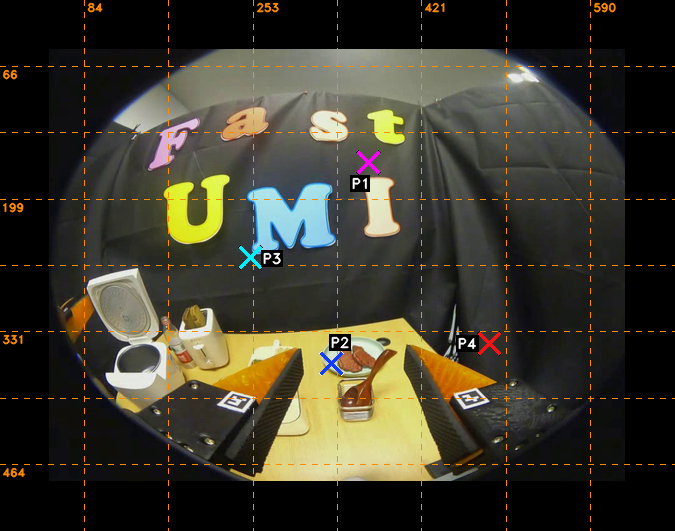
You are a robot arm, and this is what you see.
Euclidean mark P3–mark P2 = 0.555 metres
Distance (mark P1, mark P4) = 1.065 metres
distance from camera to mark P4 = 0.602 metres
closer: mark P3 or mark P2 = Mark P2
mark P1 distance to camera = 0.845 metres
